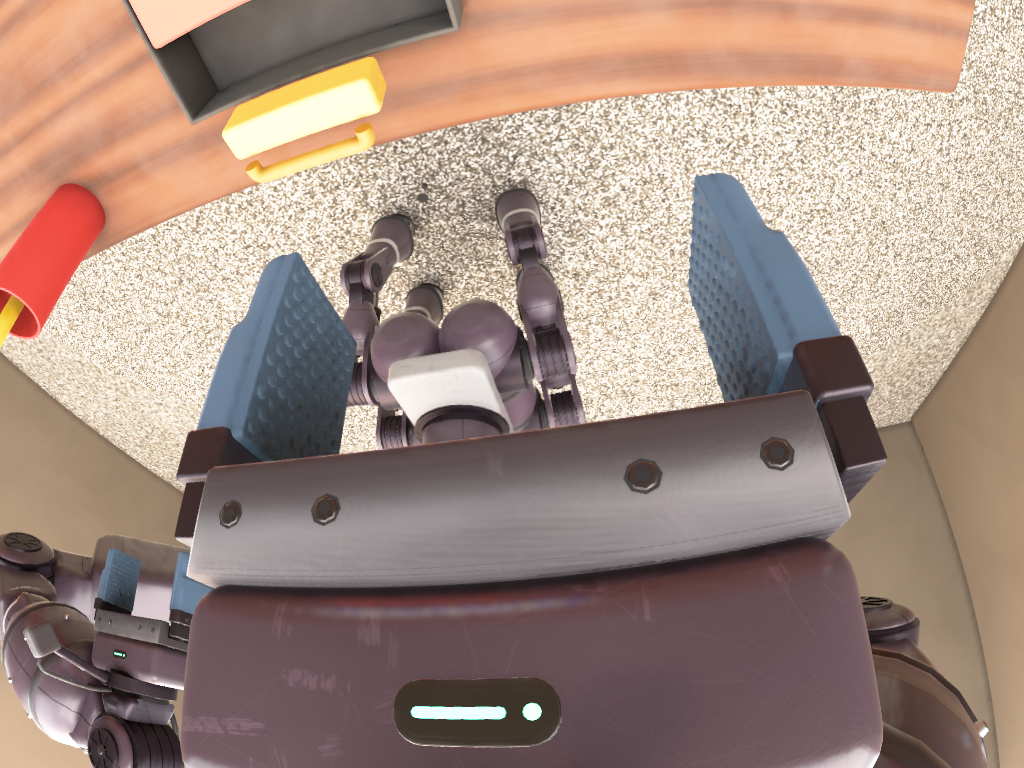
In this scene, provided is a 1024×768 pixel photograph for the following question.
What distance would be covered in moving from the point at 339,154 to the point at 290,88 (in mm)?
56

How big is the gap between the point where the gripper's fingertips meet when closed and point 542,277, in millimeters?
915

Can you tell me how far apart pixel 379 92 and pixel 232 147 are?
9.7 cm

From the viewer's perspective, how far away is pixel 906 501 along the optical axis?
2229 millimetres

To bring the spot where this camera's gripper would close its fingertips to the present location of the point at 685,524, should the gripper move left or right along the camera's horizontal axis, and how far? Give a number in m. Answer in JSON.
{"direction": "right", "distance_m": 0.023}

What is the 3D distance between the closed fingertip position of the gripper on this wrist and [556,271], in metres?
1.44

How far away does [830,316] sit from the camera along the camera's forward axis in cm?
7.8

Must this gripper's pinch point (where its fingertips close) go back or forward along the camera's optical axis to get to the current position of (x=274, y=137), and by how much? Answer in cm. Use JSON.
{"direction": "forward", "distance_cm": 13.7}

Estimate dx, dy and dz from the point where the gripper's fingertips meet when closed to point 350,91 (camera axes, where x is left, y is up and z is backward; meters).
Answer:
(0.086, 0.130, -0.119)

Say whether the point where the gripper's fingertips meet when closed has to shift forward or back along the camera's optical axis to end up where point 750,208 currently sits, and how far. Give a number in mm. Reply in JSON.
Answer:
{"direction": "back", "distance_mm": 32}

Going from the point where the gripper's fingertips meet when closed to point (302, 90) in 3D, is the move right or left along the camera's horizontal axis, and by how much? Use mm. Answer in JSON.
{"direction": "left", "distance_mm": 119}

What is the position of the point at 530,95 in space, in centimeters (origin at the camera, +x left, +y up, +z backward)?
(-1.4, 21.7, -35.3)

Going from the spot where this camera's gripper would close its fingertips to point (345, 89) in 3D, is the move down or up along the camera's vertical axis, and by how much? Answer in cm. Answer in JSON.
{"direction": "up", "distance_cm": 13.1}

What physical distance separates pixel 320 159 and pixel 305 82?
0.05m

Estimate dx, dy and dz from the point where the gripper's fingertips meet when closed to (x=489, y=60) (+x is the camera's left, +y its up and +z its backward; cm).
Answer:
(1.4, 20.3, -20.0)

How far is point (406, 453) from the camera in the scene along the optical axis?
0.07 meters

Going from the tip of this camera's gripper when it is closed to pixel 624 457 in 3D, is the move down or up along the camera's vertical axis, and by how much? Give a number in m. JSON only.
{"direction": "down", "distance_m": 0.039}

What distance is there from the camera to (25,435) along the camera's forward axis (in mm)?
1721

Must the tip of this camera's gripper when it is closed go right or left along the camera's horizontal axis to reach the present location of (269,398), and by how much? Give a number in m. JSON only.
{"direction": "left", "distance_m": 0.048}

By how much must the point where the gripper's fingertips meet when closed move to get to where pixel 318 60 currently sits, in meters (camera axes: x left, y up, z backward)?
(0.125, 0.183, -0.155)
